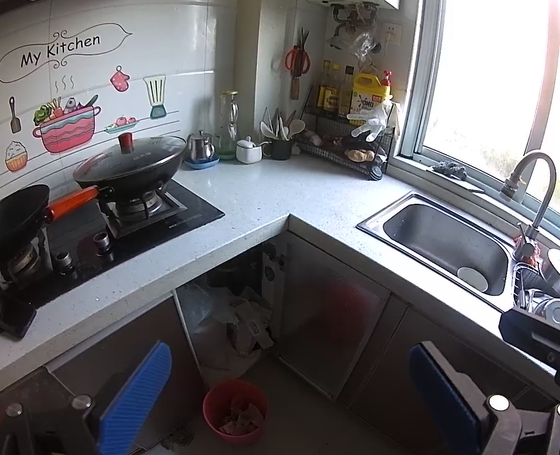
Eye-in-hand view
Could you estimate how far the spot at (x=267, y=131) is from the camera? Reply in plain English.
Around 101.3 centimetres.
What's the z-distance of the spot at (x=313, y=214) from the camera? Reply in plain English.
72.8 centimetres, roughly.
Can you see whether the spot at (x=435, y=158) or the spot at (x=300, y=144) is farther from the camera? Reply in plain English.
The spot at (x=300, y=144) sits farther back.
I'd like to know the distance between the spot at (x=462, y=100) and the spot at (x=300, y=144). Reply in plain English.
~69.6 centimetres
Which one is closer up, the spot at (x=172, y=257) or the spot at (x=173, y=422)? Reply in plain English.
Pretty sure it's the spot at (x=172, y=257).
